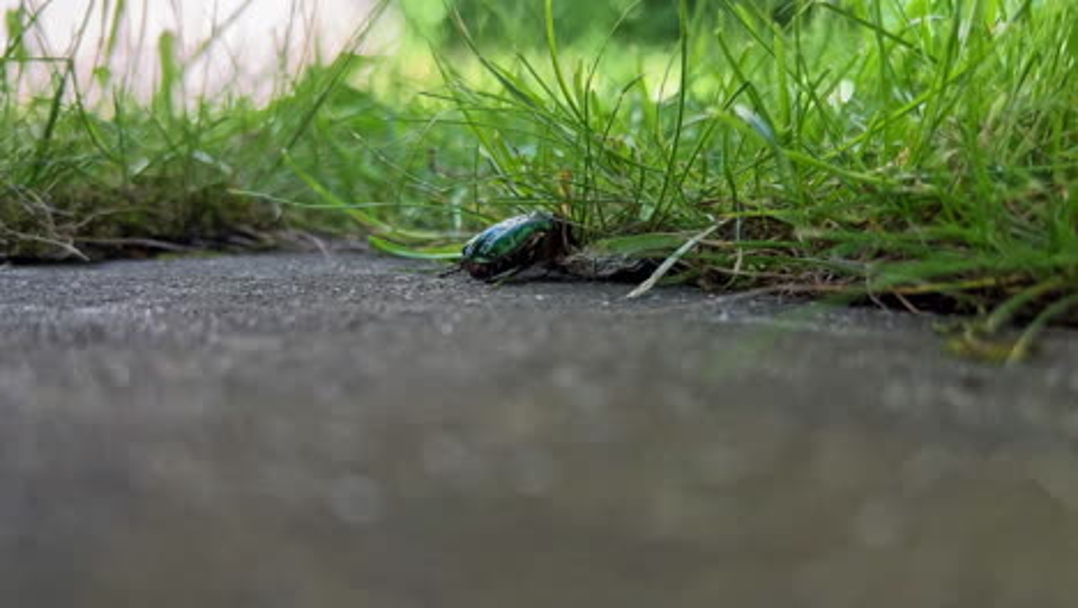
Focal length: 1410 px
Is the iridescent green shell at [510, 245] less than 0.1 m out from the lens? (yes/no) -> No
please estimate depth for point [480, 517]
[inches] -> It's roughly 5.2 in from the lens.
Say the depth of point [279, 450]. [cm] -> I'd say 14.0 cm.
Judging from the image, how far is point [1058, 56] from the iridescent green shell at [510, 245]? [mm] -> 84 mm or so.
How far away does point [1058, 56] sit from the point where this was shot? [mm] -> Point [1058, 56] sits about 198 mm away.
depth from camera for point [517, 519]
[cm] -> That's 13.1 cm.
